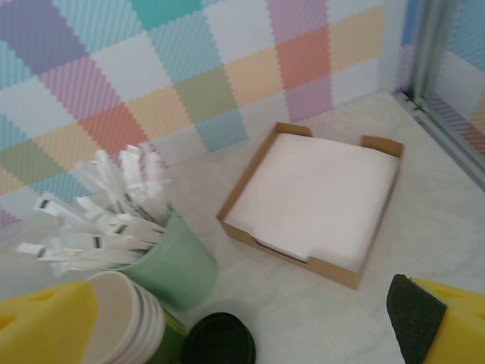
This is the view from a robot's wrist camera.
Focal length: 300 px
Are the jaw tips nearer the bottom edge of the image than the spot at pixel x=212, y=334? no
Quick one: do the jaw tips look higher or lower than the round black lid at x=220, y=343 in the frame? higher
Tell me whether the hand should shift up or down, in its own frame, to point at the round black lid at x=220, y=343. down
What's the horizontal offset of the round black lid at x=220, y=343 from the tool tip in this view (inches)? left 1.0 in
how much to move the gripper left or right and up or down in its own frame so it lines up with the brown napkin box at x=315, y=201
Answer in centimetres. right 10.6 cm and down 13.7 cm
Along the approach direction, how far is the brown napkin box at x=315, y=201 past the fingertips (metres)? about 0.300 m
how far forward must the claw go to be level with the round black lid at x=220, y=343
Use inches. about 6.7 in
